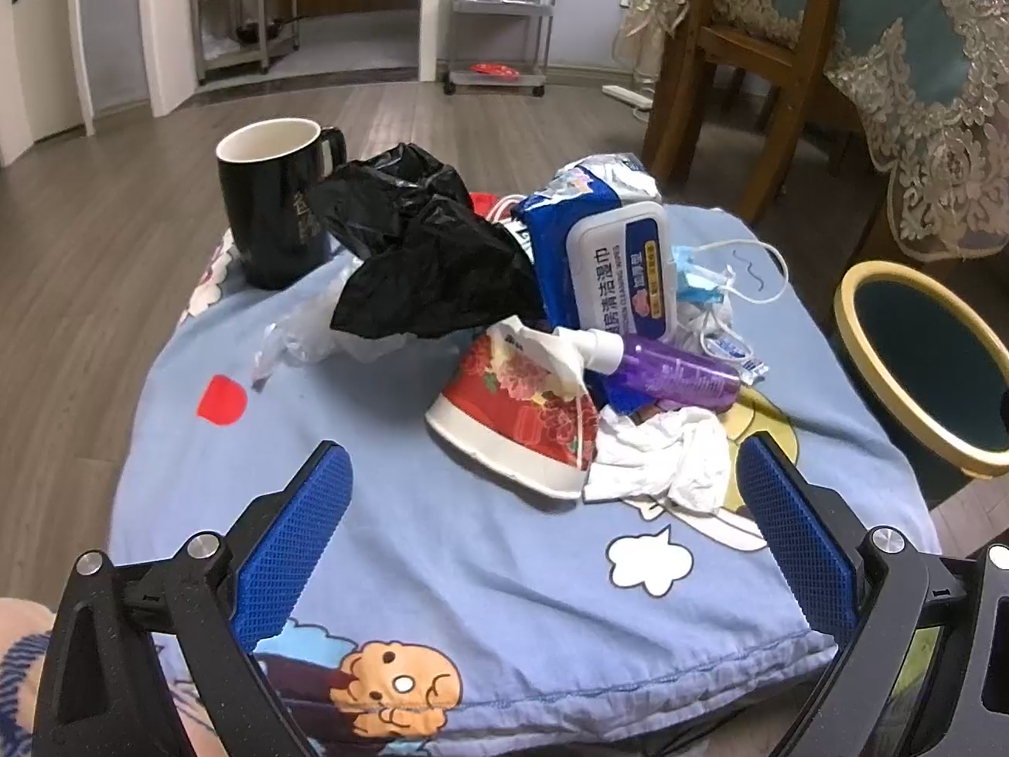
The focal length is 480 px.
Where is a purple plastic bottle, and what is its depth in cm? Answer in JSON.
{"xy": [645, 366], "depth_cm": 25.3}
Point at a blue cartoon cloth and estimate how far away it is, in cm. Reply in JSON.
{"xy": [473, 617], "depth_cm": 17.8}
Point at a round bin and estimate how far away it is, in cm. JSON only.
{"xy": [932, 373], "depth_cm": 41.5}
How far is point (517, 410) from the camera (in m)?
0.240
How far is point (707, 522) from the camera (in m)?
0.230
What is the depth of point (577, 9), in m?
1.480
